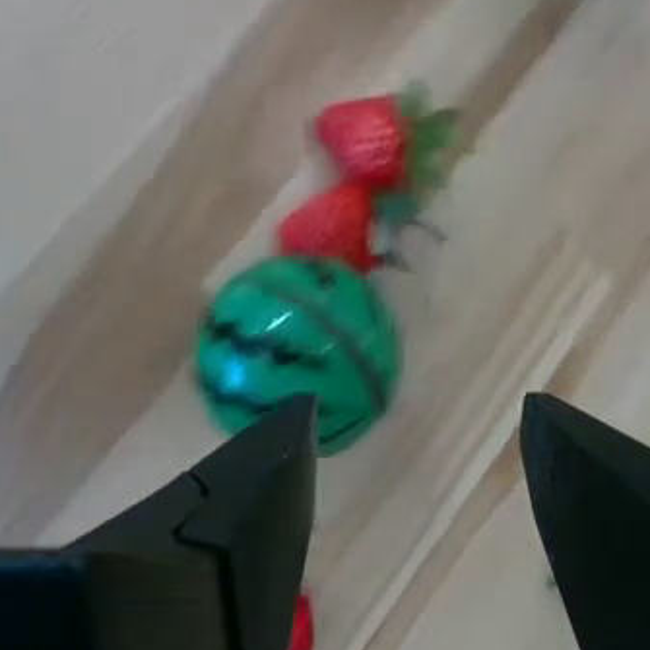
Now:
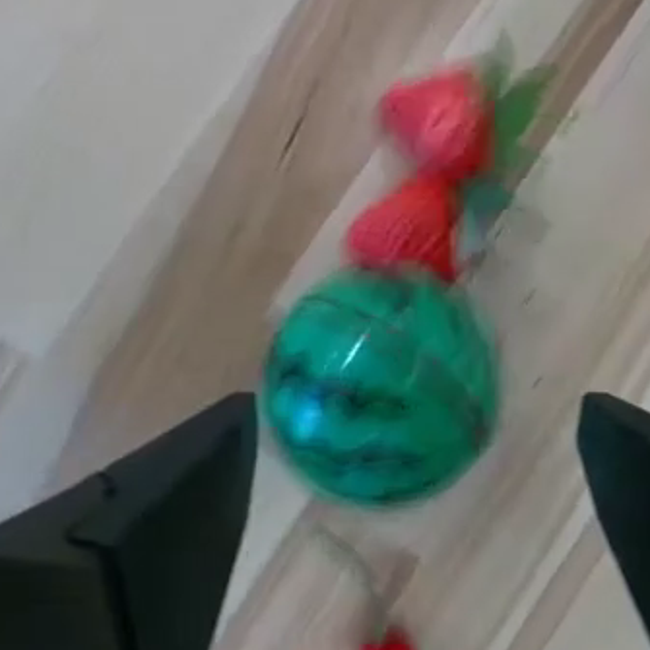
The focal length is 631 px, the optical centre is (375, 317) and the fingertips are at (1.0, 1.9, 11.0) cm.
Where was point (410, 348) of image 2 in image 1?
[331, 316]
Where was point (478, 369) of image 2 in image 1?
[385, 345]
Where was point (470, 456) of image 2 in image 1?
[370, 418]
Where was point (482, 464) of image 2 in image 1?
[380, 430]
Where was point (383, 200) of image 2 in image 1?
[312, 201]
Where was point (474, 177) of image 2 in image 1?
[389, 191]
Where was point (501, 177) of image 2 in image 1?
[411, 194]
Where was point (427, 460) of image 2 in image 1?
[332, 416]
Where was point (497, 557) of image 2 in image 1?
[389, 523]
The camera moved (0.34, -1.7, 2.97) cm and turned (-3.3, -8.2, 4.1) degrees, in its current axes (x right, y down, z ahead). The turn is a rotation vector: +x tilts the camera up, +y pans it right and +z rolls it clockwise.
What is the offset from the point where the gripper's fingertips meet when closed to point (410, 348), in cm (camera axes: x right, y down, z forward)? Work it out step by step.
Same point in image 1: (331, 316)
Lens distortion: small
With the camera's turn undone = (331, 316) rotated by (3.3, 8.2, -4.1) degrees = (420, 279)
Parallax in y = 279 - 348 = -69 px
Pixels from centre = 279 - 317 = -38 px
Depth = (focal length * move down - pixels from centre * move ahead) / parallax = (631 * (-1.7) - (-38) * 2.97) / (-69) = (-1072.7 - (-112.86)) / (-69) = -959.84 / (-69) = 13.9 cm
Right of the camera = (x - centre x) * depth / focal length = (410 - 375) * 13.9 / 631 = 0.8 cm
Down from the camera = (y - centre y) * depth / focal length = (348 - 317) * 13.9 / 631 = 0.7 cm
Offset = (right, down, depth) - fingertips = (0.8, 0.7, 13.9) - (1.0, 1.9, 11.0) = (-0.2, -1.2, 2.9) cm
Would closing now pinch that exact spot? no
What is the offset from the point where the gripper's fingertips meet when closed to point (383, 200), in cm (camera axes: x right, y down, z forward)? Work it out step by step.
Same point in image 1: (312, 201)
Lens distortion: small
With the camera's turn undone = (312, 201) rotated by (3.3, 8.2, -4.1) degrees = (393, 165)
Parallax in y = 165 - 200 = -35 px
Pixels from centre = 165 - 317 = -152 px
Depth = (focal length * move down - pixels from centre * move ahead) / parallax = (631 * (-1.7) - (-152) * 2.97) / (-35) = (-1072.7 - (-451.44)) / (-35) = -621.26 / (-35) = 17.8 cm
Right of the camera = (x - centre x) * depth / focal length = (383 - 375) * 17.8 / 631 = 0.2 cm
Down from the camera = (y - centre y) * depth / focal length = (200 - 317) * 17.8 / 631 = -3.3 cm
Offset = (right, down, depth) - fingertips = (0.2, -3.3, 17.8) - (1.0, 1.9, 11.0) = (-0.8, -5.2, 6.8) cm
Would closing now pinch that exact spot? no
